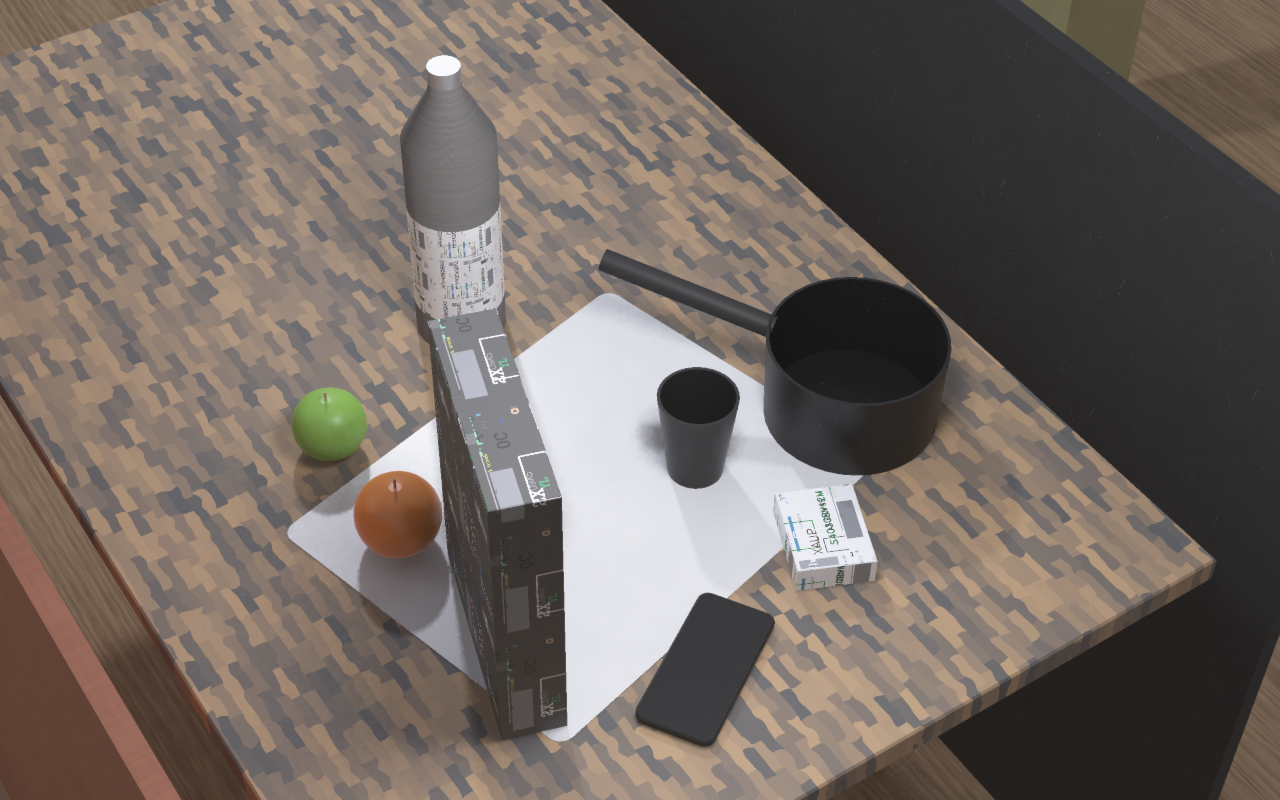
How distant is the phone at (705, 669) from the cup at (697, 424)?
=> 0.22 meters.
Please verify whether the lens is less than 1 meter from the pot at (835, 361). Write 1 for yes and 0 for no.
=> 0
In this image, is the box at (501, 522) over 1 meter away from the camera? Write 1 for yes and 0 for no.
=> 1
Compare the depth of the phone at (705, 669) and pixel (811, 350); which is closer to the camera?
=> The phone at (705, 669).
I want the one farther from the camera, pixel (389, 137) or pixel (674, 695).
=> Pixel (389, 137).
In three-dimensional space, how far apart are pixel (656, 205) and the pot at (835, 361)?
=> 0.29 meters.
how about the cup at (697, 424), is it farther than 1 meter from the camera
Write 1 for yes and 0 for no.
=> 1
